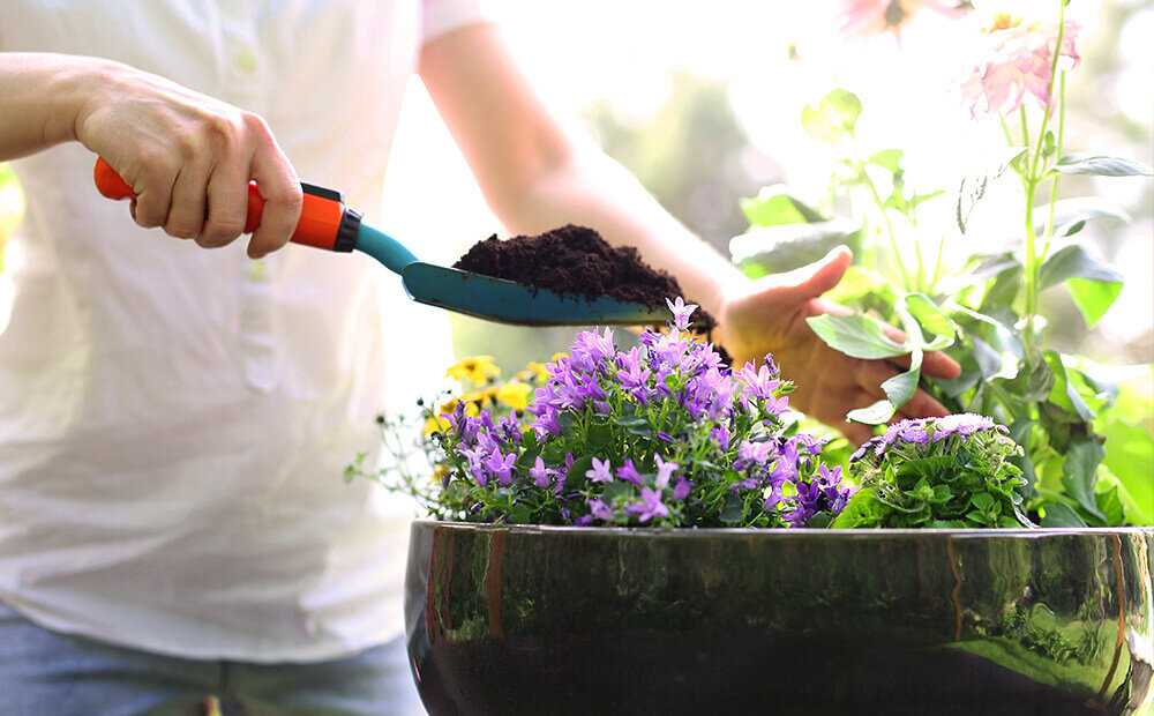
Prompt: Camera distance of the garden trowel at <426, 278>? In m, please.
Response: 0.634

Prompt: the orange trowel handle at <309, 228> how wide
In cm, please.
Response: 3.4

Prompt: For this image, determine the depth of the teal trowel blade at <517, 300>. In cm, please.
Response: 64.2

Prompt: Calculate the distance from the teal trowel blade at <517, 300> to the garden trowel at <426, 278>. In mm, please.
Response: 49

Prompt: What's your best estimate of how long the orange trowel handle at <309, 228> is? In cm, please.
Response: 13.9

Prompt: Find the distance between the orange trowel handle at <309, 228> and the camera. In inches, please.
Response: 24.8

